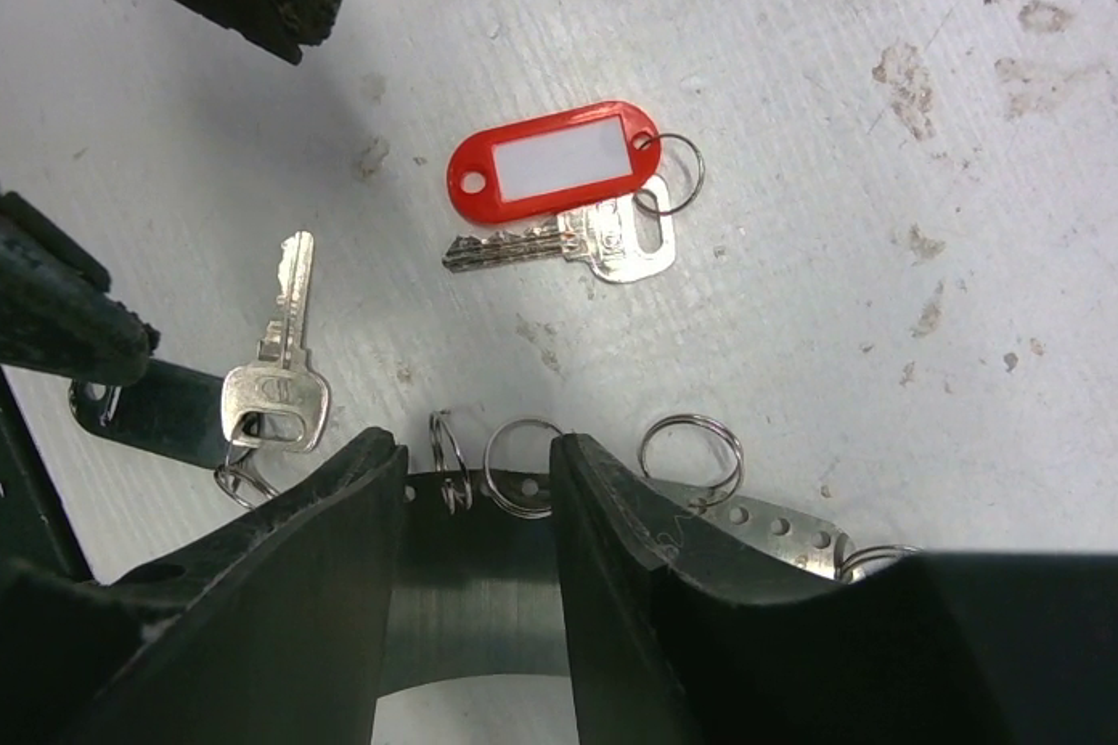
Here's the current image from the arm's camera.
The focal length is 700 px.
How far would I have to move to get from the red-tagged key at 556,162 to the untagged silver key at 273,407 in a straight line? Tell me briefly.
That's roughly 0.089 metres.
What would you say the width of the red-tagged key at 556,162 is? Tell me briefly.
Just about 0.022 metres.
real length of the red-tagged key at 556,162? Tell me briefly.
It's about 0.048 metres long.
